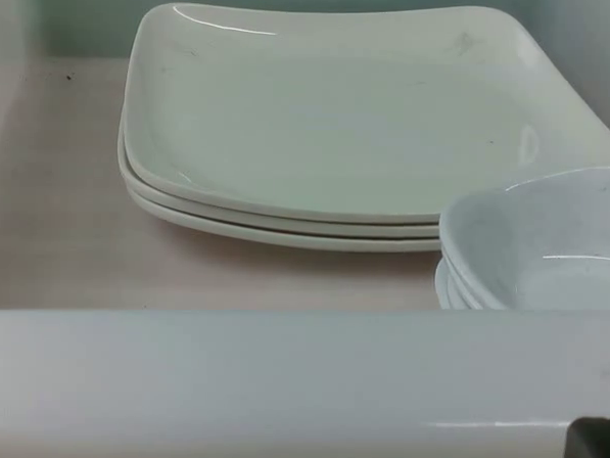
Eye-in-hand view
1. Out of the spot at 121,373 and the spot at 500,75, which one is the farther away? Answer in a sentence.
Given the spot at 121,373 and the spot at 500,75, the farther one from the lens is the spot at 500,75.
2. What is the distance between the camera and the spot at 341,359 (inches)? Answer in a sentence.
From the viewpoint of this photo, the spot at 341,359 is 6 in away.
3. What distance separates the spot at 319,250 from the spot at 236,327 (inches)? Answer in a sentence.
The spot at 236,327 lies at a distance from the spot at 319,250 of about 11 in.
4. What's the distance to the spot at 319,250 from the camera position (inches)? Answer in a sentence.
The estimated depth of the spot at 319,250 from the camera is 17 in.
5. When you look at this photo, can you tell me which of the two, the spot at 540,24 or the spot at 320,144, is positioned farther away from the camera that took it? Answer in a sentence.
Of the spot at 540,24 and the spot at 320,144, the more distant from the viewpoint is the spot at 540,24.
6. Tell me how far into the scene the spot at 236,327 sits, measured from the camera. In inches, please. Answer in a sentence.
Seen from the camera, the spot at 236,327 lies at a depth of 6 in.
